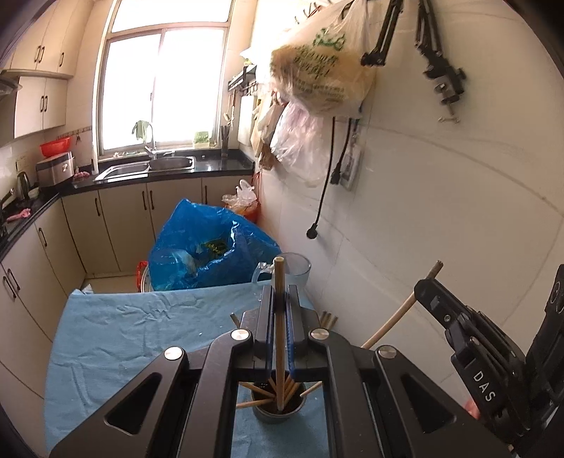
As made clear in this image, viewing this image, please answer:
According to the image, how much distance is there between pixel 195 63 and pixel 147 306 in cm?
187.1

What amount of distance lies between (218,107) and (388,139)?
5.282 feet

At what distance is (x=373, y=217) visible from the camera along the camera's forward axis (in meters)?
0.464

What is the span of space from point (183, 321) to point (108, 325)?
8.05 inches

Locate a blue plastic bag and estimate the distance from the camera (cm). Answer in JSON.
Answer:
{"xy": [208, 246], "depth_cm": 80.7}

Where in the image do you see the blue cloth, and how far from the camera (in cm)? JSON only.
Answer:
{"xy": [123, 334], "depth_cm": 36.3}

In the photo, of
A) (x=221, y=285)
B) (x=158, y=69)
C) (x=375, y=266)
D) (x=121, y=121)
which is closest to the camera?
(x=375, y=266)

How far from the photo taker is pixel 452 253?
28.1cm

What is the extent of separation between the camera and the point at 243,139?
1.452 metres

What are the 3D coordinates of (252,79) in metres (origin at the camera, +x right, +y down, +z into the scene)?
(-0.164, -0.952, 1.056)

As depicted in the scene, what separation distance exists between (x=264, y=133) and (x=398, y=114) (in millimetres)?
571

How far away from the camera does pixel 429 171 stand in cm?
30.7

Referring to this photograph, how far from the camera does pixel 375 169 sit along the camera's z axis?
0.436 meters

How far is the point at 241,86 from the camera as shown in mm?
1264

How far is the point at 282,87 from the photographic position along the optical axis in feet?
1.327

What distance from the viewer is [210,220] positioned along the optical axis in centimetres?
75.4

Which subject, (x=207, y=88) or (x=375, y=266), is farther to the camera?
(x=207, y=88)

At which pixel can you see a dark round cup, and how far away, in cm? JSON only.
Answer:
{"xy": [277, 415], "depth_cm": 22.5}

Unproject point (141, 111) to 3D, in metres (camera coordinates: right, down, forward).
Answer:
(-1.186, -1.067, 1.339)

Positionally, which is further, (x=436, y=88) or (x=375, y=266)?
(x=375, y=266)

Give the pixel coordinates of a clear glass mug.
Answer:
[292, 271]
